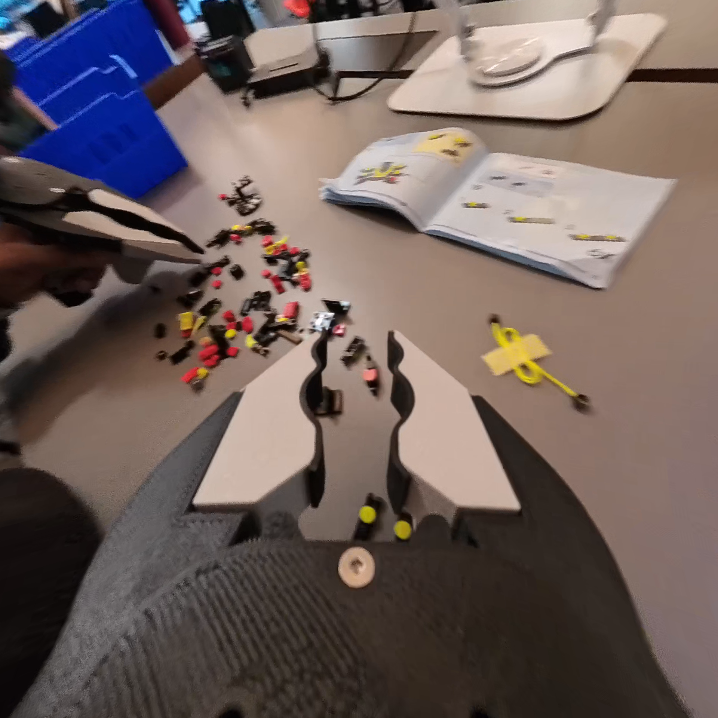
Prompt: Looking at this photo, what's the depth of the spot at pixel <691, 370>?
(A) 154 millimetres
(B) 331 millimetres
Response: (A)

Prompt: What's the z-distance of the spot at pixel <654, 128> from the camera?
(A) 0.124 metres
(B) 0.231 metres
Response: (B)

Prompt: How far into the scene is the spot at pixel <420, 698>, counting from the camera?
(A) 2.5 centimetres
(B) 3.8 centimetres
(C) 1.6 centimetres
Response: (B)

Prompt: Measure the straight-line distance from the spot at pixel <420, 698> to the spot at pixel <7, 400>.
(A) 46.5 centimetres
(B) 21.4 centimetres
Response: (A)

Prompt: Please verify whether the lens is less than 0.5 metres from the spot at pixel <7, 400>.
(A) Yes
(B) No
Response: (A)

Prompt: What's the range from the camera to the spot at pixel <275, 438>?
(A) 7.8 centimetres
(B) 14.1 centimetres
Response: (A)

